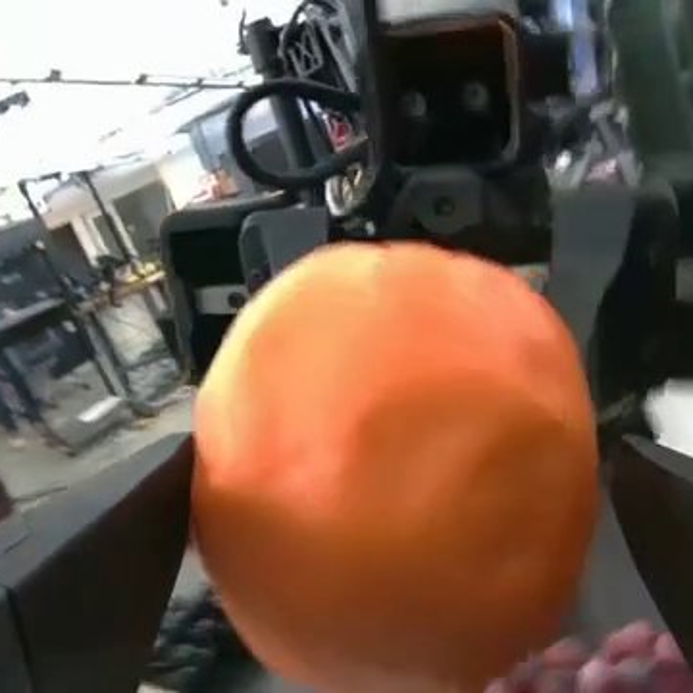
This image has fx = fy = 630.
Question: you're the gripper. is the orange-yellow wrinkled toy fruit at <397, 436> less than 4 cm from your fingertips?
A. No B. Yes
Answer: B

